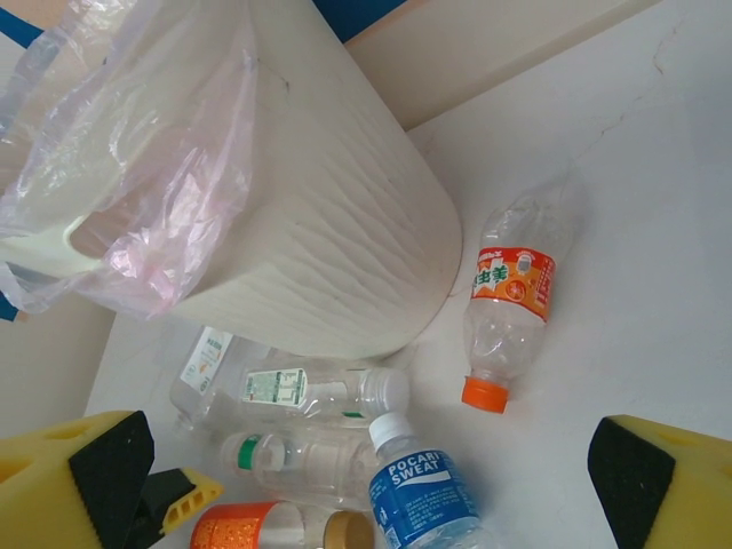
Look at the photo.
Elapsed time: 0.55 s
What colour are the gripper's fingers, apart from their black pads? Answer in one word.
Yellow
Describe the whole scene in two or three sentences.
A pale bin with a thin plastic liner stands on a light surface next to a wall. Several clear plastic bottles with different labels lie around it, some of them grouped together near its base. Parts of a gripper come into view at the left and right edges.
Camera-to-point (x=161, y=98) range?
About 19.3 centimeters
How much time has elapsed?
0.55 seconds
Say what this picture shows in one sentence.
A gripper is held over several plastic bottles lying on a pale surface beside a bin lined with a plastic bag.
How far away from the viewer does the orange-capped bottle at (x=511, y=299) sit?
About 30.0 centimeters
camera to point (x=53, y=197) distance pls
About 19.9 centimeters
